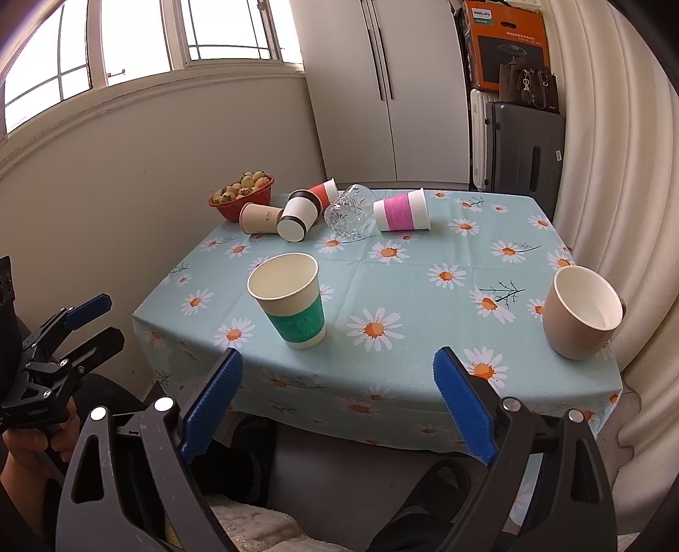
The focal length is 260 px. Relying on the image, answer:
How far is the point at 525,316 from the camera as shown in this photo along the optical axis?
25.7 cm

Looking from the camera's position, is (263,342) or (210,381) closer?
(210,381)

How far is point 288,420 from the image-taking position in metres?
0.426

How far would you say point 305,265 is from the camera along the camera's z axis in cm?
27.6

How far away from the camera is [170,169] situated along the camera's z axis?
693 millimetres

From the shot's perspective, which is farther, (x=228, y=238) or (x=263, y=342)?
(x=228, y=238)

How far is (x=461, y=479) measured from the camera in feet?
1.297

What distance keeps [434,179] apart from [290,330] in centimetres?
164.6

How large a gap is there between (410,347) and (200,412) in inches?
9.25

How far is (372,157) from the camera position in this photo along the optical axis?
160.0cm

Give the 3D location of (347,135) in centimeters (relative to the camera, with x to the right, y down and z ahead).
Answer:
(7.5, -98.2, 154.2)

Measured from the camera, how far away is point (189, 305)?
1.310ft

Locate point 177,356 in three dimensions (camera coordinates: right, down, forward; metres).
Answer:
(-0.292, 0.137, 0.402)

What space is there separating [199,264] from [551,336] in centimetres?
60.6

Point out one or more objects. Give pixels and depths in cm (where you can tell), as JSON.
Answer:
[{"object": "beige cup", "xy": [582, 312]}, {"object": "clear glass", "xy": [350, 211]}, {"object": "green-banded paper cup", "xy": [293, 299], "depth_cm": 23.6}, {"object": "pink-banded cup", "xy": [402, 210], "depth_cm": 40.9}]

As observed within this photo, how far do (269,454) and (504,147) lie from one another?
4.671 ft

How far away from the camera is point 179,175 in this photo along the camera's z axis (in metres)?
0.733

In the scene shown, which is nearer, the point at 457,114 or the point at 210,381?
the point at 210,381
